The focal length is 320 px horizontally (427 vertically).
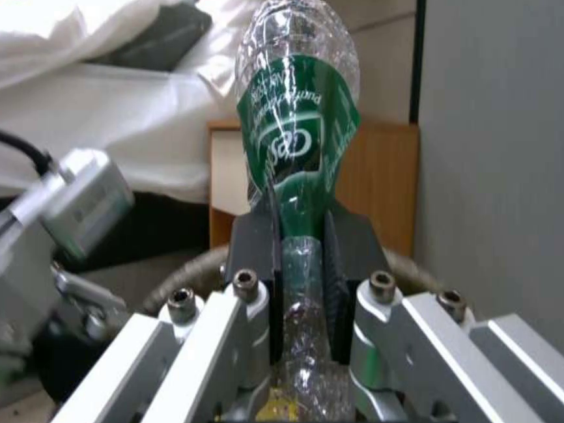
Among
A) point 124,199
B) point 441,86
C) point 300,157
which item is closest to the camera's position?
point 300,157

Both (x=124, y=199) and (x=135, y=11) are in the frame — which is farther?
(x=135, y=11)

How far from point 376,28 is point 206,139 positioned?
1.475 ft

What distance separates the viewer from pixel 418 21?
675 mm

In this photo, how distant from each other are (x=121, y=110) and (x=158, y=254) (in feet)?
0.87

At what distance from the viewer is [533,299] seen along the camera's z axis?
0.57 meters

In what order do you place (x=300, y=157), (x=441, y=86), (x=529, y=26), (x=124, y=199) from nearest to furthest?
(x=300, y=157)
(x=124, y=199)
(x=529, y=26)
(x=441, y=86)

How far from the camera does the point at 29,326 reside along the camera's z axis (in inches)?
5.27

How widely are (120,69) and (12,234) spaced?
0.68 meters

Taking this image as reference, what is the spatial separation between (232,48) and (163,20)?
0.18m

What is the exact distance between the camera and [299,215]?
0.384 ft

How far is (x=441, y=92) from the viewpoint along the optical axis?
2.147 feet

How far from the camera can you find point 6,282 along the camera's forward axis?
127mm

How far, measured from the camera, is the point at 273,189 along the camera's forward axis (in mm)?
121

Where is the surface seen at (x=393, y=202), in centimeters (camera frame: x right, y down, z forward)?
(22.0, -1.3, 63.1)

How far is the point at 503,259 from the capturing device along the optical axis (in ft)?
1.97

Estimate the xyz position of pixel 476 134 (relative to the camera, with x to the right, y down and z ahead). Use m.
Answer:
(0.373, -0.111, 0.614)

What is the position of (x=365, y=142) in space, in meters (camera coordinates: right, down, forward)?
(0.142, -0.089, 0.548)

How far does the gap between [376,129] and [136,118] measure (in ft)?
1.66

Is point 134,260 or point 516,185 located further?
point 134,260

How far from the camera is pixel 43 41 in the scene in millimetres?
611

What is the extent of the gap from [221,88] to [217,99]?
25 mm

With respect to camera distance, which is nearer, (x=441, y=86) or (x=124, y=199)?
(x=124, y=199)
